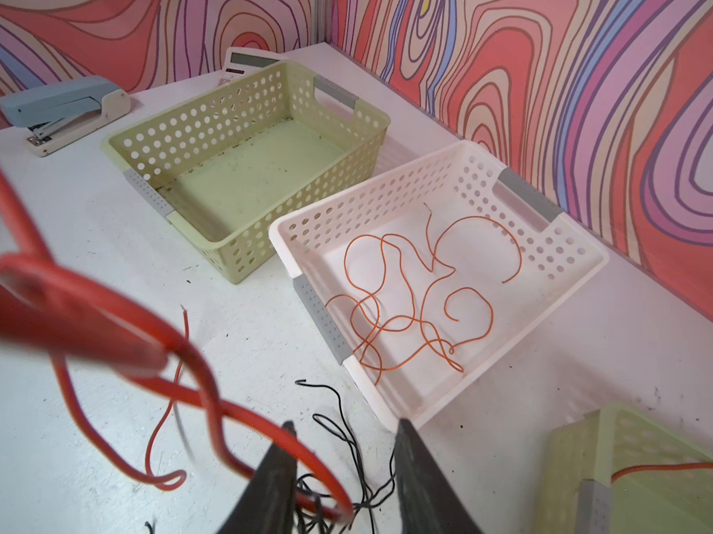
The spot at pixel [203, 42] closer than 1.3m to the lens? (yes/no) Yes.
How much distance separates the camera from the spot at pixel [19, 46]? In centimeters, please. Around 42.9cm.
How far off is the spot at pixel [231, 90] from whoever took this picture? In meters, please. Around 0.413m.
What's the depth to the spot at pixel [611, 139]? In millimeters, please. Around 432mm.
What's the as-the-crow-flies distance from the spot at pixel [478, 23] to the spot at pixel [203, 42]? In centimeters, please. Around 51.4cm.
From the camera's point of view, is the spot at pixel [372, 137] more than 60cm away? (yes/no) No.
